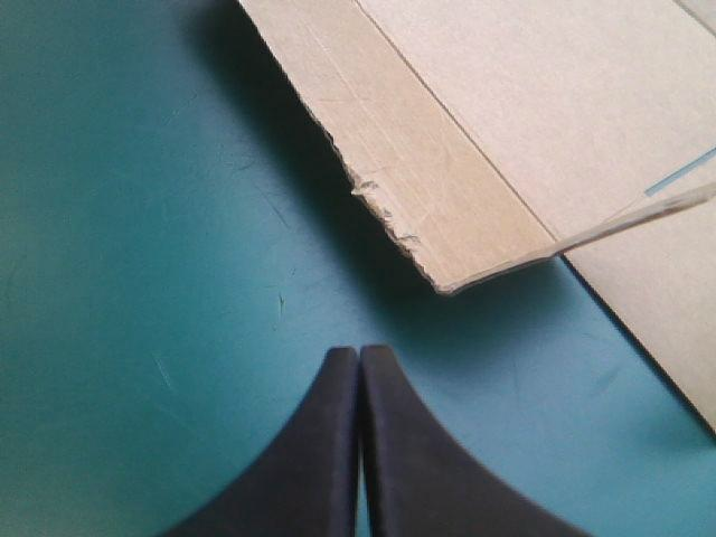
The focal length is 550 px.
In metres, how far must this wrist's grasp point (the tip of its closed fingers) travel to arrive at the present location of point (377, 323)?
0.119

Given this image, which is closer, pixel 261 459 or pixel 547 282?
pixel 261 459

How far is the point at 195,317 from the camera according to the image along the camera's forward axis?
23.7 centimetres

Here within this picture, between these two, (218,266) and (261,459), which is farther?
(218,266)

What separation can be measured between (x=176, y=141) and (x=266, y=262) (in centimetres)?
8.6

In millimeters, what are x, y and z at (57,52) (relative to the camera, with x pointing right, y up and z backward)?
(-156, 99, -294)

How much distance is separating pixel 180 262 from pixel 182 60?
0.120 meters

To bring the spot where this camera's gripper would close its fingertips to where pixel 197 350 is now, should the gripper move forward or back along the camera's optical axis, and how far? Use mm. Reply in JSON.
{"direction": "forward", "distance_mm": 110}

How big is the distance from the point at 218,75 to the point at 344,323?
15.2cm

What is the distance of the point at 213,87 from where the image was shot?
0.971 ft

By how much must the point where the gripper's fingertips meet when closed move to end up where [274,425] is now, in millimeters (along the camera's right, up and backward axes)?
(-32, -41, -96)

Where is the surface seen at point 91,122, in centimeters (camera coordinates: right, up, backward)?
(-13.4, 6.0, -28.5)

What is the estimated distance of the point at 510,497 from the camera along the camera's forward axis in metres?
0.065

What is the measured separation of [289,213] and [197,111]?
3.13 inches

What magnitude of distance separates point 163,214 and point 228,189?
32mm

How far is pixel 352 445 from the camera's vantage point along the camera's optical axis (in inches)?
3.53

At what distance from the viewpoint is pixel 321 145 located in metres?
0.280

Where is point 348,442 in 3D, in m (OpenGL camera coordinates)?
(-0.001, -0.030, -0.083)

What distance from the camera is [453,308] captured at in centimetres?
24.3

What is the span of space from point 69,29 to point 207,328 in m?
0.188

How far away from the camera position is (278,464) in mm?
75

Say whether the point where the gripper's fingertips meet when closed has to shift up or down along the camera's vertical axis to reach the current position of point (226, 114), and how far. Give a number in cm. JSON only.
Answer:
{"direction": "up", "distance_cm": 9.7}

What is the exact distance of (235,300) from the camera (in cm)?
24.1

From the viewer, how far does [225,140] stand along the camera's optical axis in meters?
0.282
